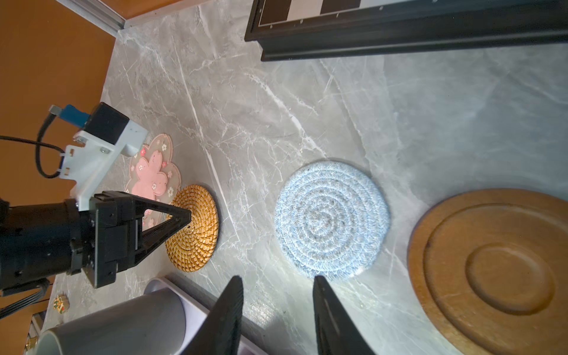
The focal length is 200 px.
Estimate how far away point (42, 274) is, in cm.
15.4
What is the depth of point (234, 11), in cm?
30.1
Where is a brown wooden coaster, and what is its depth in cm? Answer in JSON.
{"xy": [498, 270], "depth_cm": 13.3}
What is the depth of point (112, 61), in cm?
48.3
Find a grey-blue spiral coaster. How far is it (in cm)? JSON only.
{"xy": [332, 221], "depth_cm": 18.6}
